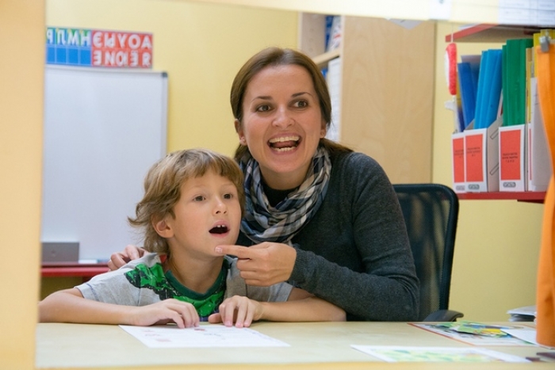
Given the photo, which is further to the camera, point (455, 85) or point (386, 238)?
point (455, 85)

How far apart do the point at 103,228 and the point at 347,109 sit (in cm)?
155

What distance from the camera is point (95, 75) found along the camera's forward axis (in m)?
3.75

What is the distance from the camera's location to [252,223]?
1763mm

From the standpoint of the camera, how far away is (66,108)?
3.71 metres

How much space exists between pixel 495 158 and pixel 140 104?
230 cm

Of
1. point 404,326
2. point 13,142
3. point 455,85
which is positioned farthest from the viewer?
point 455,85

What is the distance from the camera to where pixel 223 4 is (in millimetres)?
838

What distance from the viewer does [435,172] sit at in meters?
2.96

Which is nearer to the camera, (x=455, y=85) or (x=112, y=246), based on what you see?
(x=455, y=85)

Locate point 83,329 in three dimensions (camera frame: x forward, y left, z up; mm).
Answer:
(1127, 309, -231)

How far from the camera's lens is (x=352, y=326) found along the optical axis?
128 cm

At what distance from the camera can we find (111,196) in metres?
3.76

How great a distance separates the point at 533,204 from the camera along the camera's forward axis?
2289 mm

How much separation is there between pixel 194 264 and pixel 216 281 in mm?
62

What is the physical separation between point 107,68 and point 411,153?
1.75 meters

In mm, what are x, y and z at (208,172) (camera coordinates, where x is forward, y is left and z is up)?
(1540, 149, 28)

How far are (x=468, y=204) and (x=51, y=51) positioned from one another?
2303 millimetres

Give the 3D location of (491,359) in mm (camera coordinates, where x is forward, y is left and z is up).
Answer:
(940, -285, -232)

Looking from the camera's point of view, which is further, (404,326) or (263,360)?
(404,326)

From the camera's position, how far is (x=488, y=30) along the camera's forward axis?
1.89 meters

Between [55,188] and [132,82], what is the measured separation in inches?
27.3

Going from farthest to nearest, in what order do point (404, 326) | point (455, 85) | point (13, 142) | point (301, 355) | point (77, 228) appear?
point (77, 228), point (455, 85), point (404, 326), point (301, 355), point (13, 142)
